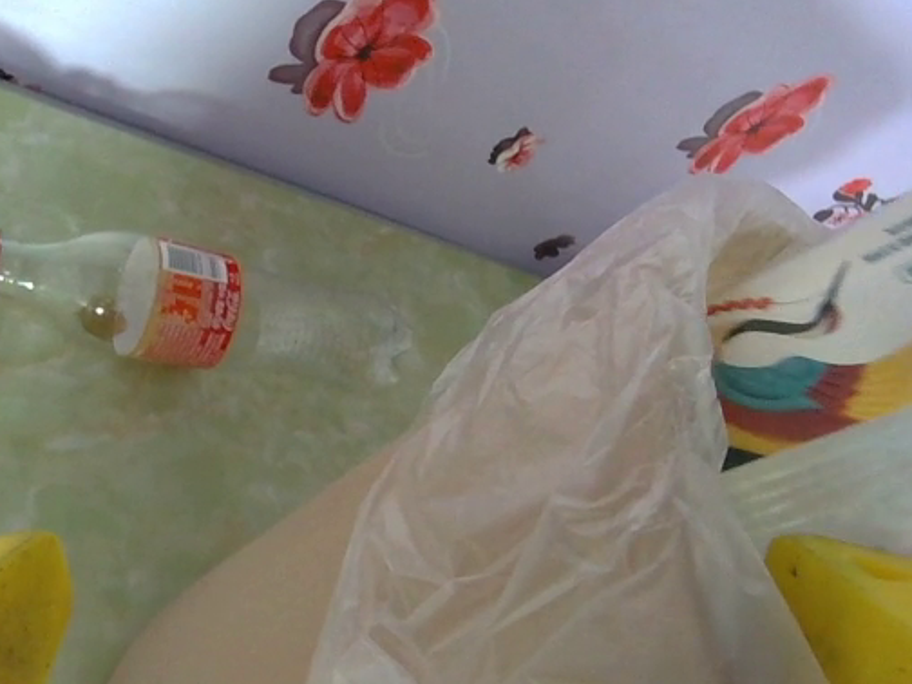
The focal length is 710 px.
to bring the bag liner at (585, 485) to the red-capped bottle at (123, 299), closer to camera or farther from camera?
farther

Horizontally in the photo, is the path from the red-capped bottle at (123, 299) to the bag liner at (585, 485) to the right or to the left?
right

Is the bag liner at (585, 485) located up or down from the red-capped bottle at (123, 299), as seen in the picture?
down

